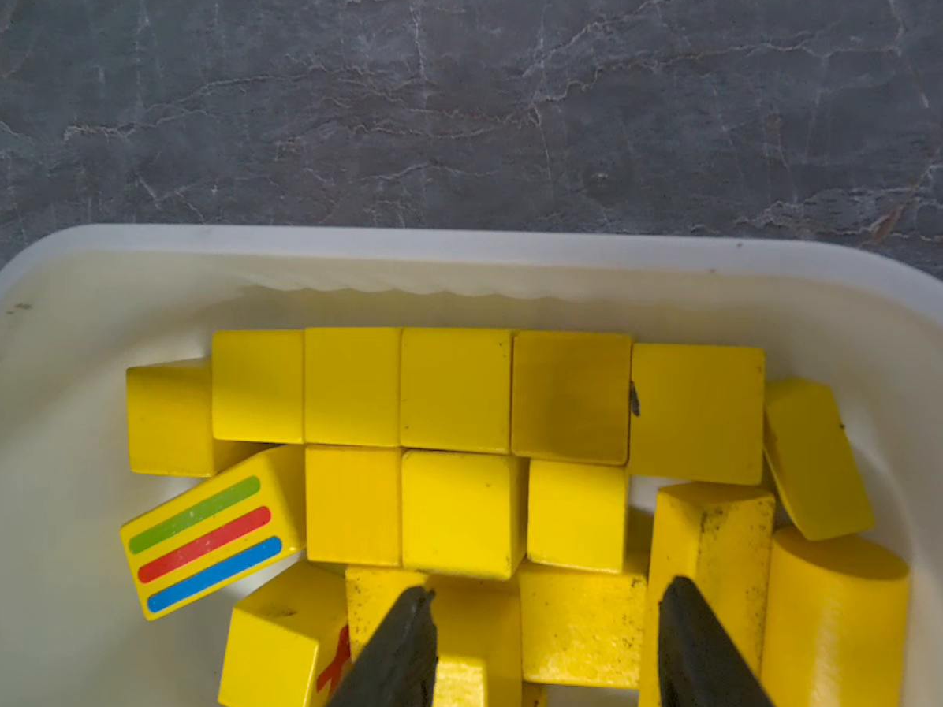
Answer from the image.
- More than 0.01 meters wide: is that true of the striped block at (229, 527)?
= Yes
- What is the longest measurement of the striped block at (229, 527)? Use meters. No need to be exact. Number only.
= 0.06
